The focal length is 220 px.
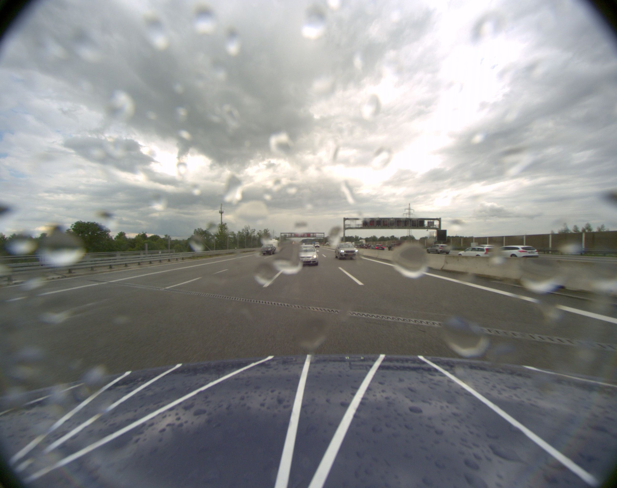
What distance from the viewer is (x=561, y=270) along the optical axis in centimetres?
628

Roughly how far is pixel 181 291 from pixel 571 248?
45.3m

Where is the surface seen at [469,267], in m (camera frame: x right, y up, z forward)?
(7.16, -0.95, 9.70)

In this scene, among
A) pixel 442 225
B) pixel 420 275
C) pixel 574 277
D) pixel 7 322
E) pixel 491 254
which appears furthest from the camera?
pixel 442 225

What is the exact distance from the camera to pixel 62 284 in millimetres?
10464

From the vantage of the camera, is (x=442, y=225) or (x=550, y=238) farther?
(x=442, y=225)

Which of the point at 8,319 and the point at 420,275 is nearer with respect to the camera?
the point at 8,319

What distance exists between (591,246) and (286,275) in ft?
129

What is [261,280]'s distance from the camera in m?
9.96

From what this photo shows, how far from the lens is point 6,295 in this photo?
8.15 meters

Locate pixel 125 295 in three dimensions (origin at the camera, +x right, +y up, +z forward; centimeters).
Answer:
(-655, -174, 771)

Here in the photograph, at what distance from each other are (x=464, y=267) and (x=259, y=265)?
13.7 m

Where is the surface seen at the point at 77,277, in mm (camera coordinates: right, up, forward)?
(-13547, -1834, 12634)

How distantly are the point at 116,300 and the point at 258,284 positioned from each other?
4.59 meters

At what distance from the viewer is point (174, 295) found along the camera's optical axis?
751 cm

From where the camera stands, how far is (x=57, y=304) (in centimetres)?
665

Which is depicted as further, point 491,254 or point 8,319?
point 491,254

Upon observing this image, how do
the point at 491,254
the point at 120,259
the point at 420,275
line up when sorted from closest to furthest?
the point at 420,275, the point at 120,259, the point at 491,254

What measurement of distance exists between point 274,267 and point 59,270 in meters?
12.3

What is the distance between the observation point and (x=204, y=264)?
19.3 m

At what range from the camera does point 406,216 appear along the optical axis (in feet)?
187

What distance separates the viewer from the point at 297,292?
751 cm

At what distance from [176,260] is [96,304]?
19293 mm
